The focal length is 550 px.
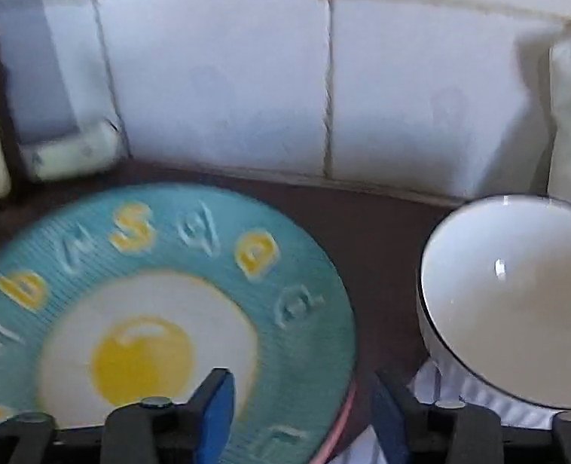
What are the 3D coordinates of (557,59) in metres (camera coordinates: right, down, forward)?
(0.134, -0.087, 0.248)

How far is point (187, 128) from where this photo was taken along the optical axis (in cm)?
36.2

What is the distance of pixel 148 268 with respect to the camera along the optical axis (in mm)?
285

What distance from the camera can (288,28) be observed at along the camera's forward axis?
0.299 m

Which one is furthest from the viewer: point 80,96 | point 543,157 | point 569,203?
point 80,96

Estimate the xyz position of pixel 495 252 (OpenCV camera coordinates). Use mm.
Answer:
(102, 10, 261)

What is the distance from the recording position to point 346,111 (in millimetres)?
328

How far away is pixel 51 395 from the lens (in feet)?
0.787

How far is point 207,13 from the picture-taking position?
0.992ft

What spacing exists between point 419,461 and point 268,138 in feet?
0.938

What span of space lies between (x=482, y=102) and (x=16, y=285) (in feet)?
0.890

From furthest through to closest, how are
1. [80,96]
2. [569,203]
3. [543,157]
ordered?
[80,96] → [543,157] → [569,203]

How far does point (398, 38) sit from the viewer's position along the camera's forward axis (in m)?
0.287

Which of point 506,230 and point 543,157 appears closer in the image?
point 506,230

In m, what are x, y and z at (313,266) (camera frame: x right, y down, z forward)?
(0.013, 0.016, 0.258)

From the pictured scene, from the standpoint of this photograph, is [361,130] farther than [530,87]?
Yes

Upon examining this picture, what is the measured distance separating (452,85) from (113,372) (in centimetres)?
23.2

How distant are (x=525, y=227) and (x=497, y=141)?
0.072 m

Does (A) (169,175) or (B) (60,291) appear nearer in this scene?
(B) (60,291)

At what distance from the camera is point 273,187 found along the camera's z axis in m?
0.356

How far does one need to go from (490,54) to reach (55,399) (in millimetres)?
280

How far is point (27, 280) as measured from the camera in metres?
0.272
